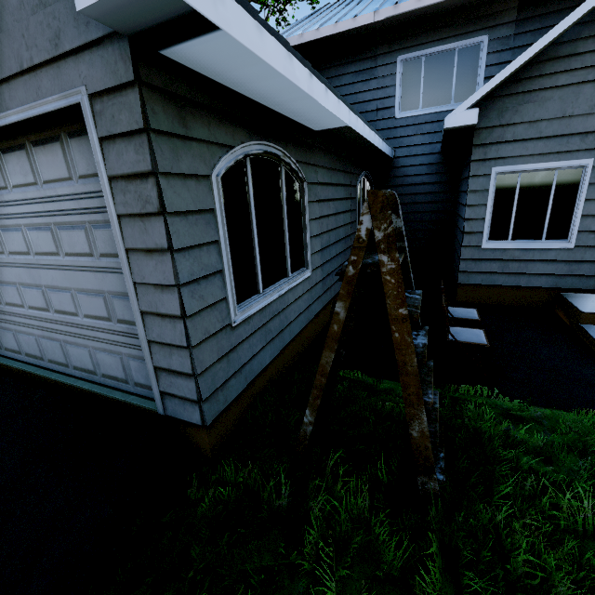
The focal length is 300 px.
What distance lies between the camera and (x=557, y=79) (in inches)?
179

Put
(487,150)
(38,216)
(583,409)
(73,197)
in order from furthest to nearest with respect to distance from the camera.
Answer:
1. (487,150)
2. (583,409)
3. (38,216)
4. (73,197)

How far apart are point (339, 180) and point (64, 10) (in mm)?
4304

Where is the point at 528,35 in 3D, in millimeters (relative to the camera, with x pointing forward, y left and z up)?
(6590, -5117, 5797)

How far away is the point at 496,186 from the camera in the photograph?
527 centimetres

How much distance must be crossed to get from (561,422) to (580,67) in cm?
515

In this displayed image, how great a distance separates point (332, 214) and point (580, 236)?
4.16 metres

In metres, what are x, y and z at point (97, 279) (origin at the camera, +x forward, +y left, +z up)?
(2.70, 1.82, 0.16)

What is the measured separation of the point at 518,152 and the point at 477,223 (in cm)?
124

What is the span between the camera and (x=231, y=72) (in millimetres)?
2225

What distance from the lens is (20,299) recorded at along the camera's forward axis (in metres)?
3.38

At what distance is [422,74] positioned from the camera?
7.57 metres

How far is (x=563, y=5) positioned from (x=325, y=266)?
7.66 metres

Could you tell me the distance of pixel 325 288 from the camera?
17.0 ft

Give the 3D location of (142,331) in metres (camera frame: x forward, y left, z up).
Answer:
(2.44, 1.27, -0.28)

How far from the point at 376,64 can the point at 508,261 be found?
6.25 metres

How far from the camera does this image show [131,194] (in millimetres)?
2039

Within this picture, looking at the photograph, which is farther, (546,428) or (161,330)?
(546,428)

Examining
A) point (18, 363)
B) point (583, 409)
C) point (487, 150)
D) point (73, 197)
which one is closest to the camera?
point (73, 197)

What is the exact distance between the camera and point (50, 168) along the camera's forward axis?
2.49 metres

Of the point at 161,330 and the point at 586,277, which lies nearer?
the point at 161,330

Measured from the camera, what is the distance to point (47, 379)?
3.49m

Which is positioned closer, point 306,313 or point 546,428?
point 546,428
